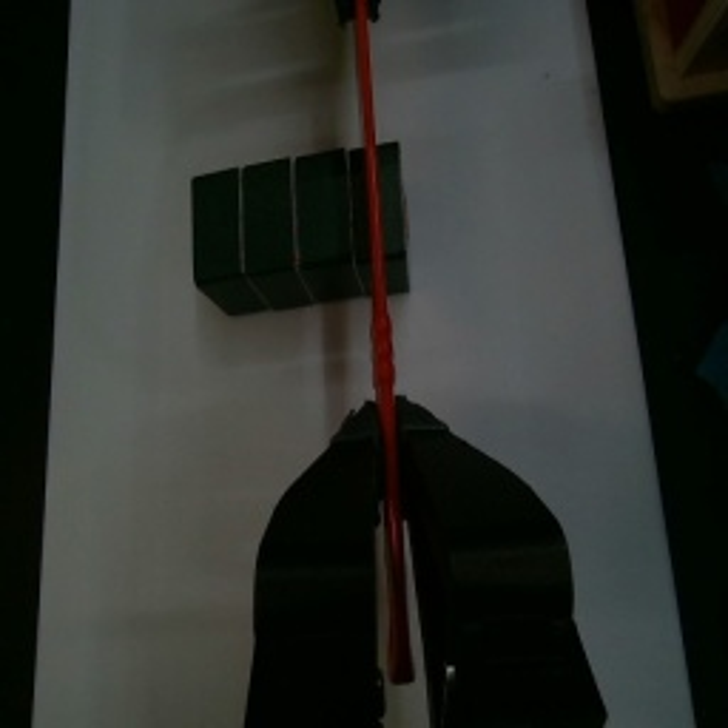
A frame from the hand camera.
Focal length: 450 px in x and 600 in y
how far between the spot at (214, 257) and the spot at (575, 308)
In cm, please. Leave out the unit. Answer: 15.2
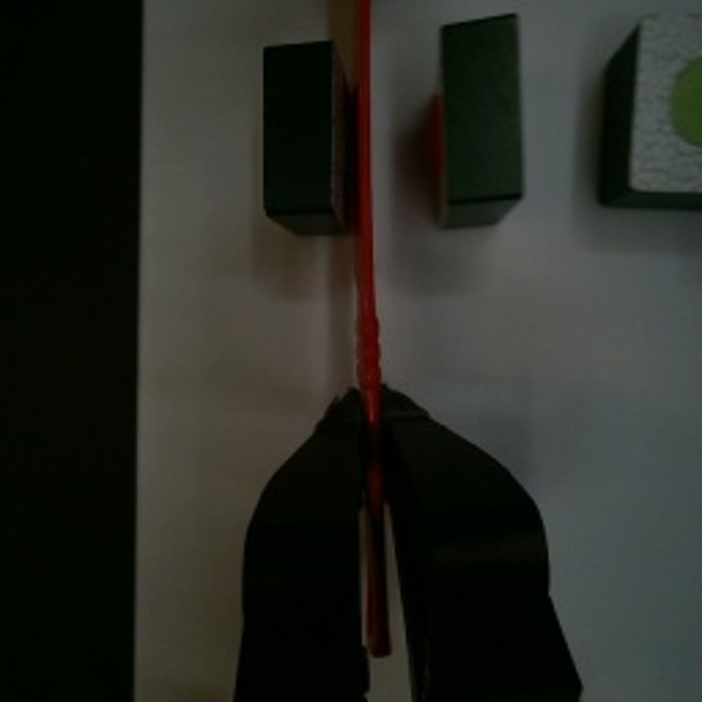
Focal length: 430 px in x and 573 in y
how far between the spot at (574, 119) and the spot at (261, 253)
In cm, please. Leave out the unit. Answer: 10.9
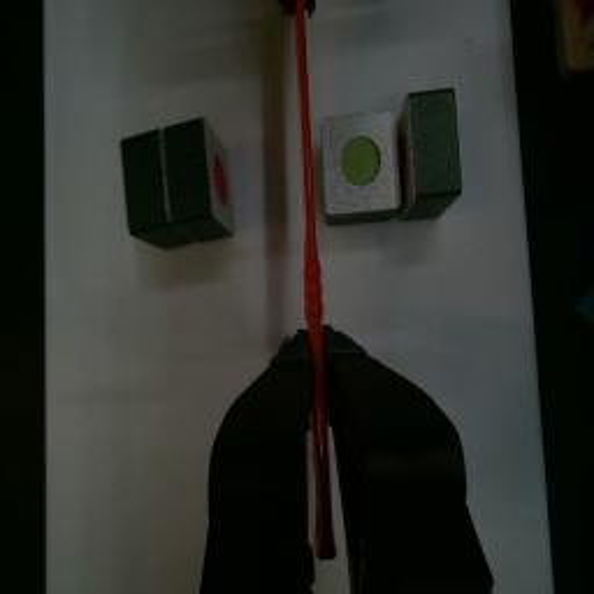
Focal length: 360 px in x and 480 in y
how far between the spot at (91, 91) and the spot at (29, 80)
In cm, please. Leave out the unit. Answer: 4.1
